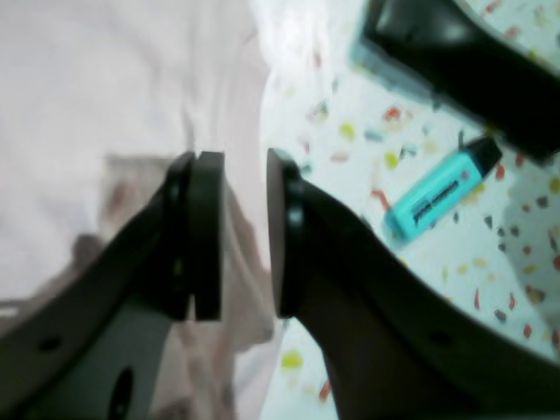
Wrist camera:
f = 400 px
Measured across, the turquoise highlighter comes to 2.8 centimetres.
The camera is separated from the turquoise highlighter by 26.6 centimetres.
